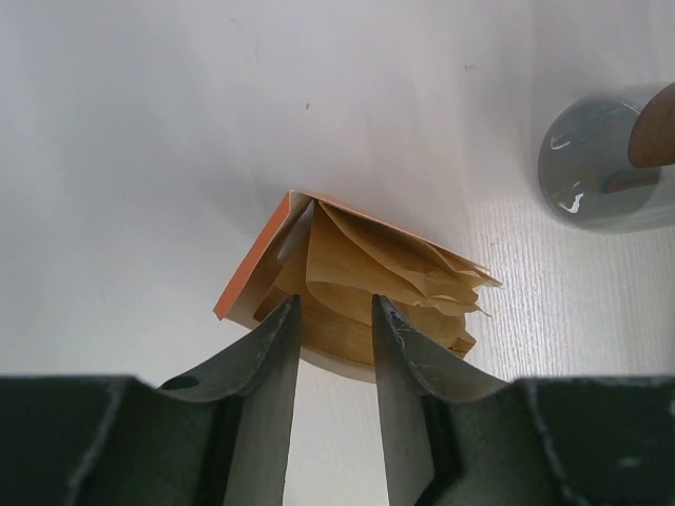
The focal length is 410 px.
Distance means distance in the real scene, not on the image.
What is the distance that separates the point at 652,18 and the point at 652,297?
6.99 inches

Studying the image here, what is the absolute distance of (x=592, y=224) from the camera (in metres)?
0.27

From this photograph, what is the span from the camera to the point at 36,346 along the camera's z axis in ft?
0.92

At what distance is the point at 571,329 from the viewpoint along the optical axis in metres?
0.28

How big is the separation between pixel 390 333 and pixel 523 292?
0.20 meters

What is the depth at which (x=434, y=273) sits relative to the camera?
0.675ft

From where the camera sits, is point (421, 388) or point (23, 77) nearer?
point (421, 388)

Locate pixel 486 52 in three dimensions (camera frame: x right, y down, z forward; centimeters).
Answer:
(9.1, -12.7, 25.5)

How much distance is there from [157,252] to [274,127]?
11.3cm

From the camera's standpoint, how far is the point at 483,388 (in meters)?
0.07

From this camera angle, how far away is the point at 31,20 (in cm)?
25.0

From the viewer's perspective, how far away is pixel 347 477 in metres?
0.29

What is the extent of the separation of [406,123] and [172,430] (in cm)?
24.5

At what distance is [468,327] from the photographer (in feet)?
0.92

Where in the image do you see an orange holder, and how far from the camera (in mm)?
(250, 265), 142 mm

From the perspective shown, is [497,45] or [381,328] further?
[497,45]

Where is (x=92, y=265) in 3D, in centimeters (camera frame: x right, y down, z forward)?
(-16.6, 0.6, 27.2)

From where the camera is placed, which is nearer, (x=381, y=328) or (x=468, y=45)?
(x=381, y=328)
